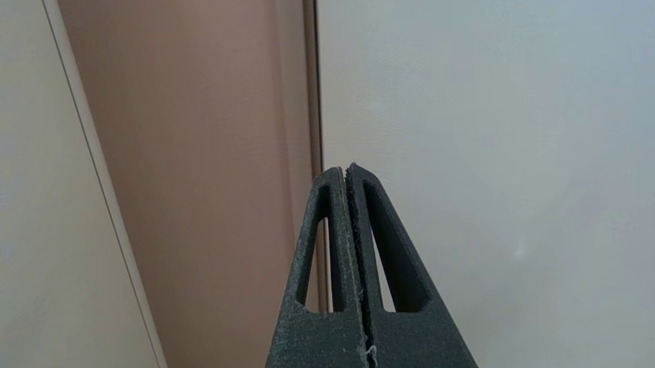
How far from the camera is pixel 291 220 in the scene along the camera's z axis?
2.108ft

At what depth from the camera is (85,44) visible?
52.6 centimetres

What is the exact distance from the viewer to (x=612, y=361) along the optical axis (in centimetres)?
73.9

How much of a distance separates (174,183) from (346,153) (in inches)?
10.14

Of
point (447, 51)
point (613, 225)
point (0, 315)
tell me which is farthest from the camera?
point (613, 225)

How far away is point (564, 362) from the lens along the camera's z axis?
740 mm

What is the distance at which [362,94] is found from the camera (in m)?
0.53

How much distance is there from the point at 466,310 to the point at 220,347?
43.9 cm

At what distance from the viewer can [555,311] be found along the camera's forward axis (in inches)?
26.99

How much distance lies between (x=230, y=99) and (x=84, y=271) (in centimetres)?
27.8

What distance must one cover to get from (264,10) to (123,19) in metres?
0.17

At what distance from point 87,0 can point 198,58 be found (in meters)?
0.14

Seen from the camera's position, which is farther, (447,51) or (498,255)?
(498,255)

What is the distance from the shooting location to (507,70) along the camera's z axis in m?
0.52

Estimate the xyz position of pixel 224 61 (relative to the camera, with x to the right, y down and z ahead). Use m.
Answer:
(-0.132, -0.155, 0.541)

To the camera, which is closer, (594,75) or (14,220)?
(14,220)

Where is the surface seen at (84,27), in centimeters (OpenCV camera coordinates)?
(-30.1, -19.3, 51.7)

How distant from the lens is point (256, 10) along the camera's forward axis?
514 mm

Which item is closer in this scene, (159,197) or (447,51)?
(447,51)

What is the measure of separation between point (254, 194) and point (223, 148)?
0.269 ft

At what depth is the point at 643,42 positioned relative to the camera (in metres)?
0.51

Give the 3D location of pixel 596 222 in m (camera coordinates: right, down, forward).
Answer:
(0.375, 0.054, 0.615)

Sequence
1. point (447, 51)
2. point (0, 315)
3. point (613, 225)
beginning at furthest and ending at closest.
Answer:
point (613, 225)
point (447, 51)
point (0, 315)
